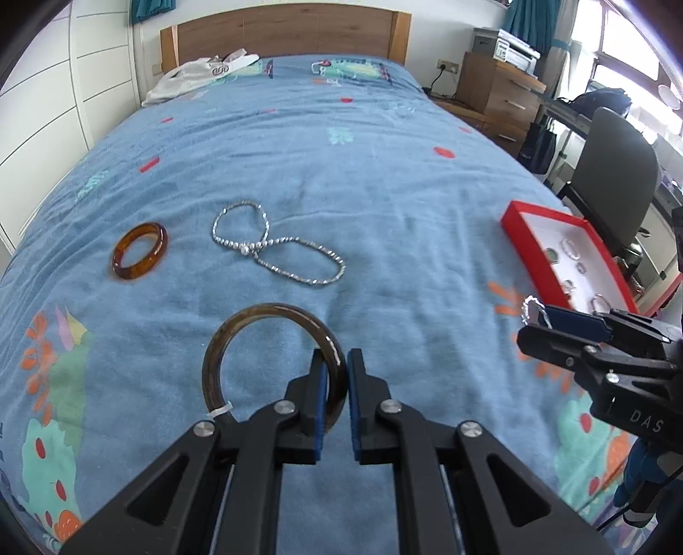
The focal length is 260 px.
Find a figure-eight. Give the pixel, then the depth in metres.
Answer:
(278,252), 0.232 metres

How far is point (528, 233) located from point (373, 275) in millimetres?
202

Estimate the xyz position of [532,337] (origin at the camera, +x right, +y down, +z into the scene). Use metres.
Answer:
(0.109, 0.028, 0.116)

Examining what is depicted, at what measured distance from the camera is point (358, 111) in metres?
0.54

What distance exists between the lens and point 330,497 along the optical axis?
0.415 feet

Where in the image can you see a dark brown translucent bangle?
[239,325]

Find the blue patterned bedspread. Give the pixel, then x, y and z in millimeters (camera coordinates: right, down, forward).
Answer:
[384, 171], at (66, -165, 342)

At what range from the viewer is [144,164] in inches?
13.43

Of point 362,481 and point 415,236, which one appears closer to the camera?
point 362,481

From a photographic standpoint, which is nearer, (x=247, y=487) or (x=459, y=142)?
(x=247, y=487)

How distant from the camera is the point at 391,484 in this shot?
0.13m

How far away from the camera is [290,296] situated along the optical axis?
0.21 m

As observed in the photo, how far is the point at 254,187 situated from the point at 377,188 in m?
0.15

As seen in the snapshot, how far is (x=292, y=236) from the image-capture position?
0.798 ft

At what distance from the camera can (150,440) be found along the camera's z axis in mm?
132

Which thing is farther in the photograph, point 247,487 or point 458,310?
point 458,310

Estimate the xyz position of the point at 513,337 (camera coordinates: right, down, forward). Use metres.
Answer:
(0.157, 0.045, 0.195)

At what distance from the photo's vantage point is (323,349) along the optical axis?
0.11 metres

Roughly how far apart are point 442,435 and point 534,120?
6.919 feet

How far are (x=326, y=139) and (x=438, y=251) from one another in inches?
11.53
